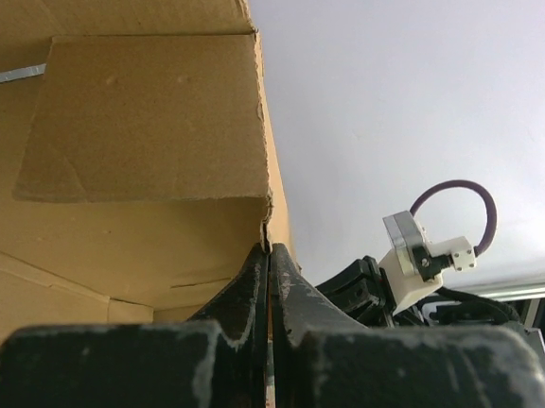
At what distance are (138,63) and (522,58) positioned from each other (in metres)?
0.741

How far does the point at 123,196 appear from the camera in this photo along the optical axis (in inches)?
3.80

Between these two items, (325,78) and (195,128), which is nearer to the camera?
(195,128)

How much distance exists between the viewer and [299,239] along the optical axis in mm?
829

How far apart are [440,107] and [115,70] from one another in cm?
68.9

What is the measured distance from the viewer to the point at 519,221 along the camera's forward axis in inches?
32.18

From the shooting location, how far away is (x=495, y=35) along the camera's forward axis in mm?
620

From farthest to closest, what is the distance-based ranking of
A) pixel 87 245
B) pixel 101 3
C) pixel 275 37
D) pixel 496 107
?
pixel 496 107 > pixel 275 37 > pixel 87 245 > pixel 101 3

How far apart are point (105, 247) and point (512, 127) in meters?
0.752

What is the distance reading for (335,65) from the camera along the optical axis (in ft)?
2.106

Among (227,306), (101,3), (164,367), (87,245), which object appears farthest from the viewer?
(87,245)

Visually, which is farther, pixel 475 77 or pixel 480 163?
pixel 480 163

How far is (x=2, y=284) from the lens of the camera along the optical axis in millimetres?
217

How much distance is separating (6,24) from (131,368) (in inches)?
5.00

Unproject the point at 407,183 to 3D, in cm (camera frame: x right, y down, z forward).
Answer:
(27.9, -4.2, 76.4)

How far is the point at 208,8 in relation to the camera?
0.358 ft

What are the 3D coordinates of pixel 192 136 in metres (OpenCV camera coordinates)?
(-0.022, -0.019, 0.102)

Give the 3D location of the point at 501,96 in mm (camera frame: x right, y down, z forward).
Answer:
(422, -198, 673)

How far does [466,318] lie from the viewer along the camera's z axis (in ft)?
1.150

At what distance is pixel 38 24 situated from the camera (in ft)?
0.365

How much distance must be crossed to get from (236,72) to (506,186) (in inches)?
32.64

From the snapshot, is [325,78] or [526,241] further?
[526,241]

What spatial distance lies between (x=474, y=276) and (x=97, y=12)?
0.988m
